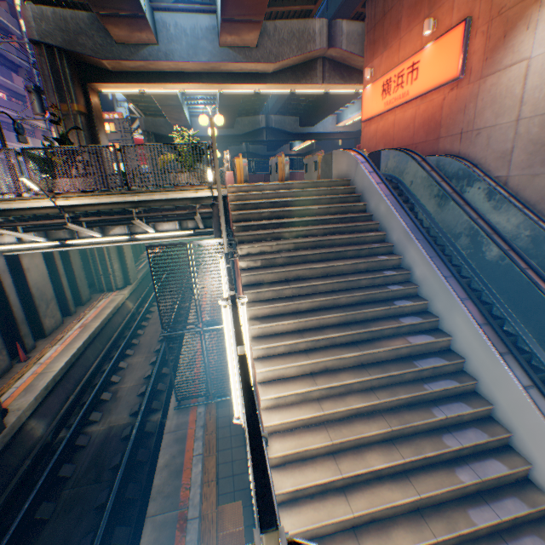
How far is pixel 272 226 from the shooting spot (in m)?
7.38

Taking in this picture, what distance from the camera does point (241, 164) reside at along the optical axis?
1103 centimetres

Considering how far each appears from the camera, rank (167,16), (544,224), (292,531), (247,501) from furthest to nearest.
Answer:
(167,16)
(544,224)
(247,501)
(292,531)

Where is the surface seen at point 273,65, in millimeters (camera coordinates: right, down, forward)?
(76, -12377, 16266)

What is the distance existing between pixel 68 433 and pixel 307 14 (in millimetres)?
23149

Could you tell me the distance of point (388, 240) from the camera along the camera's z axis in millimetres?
7207

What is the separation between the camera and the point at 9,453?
769 centimetres

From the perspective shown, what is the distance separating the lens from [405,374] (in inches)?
199

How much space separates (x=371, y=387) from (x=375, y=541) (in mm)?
2041

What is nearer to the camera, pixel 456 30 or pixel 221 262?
pixel 221 262

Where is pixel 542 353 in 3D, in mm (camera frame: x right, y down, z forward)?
(5598, 1689, 5660)

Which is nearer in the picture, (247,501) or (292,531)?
(292,531)

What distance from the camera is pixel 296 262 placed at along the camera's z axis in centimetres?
666

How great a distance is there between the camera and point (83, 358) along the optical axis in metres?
12.0

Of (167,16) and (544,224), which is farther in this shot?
(167,16)

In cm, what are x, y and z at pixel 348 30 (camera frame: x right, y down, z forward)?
(458, -1456, 1638)

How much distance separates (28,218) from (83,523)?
8.92 metres

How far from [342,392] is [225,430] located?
404 cm

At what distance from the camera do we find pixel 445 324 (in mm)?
5602

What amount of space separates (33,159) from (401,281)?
420 inches

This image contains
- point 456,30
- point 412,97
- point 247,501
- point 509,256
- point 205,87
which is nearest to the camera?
point 247,501

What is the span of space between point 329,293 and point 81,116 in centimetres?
1816

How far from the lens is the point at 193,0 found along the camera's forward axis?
1383cm
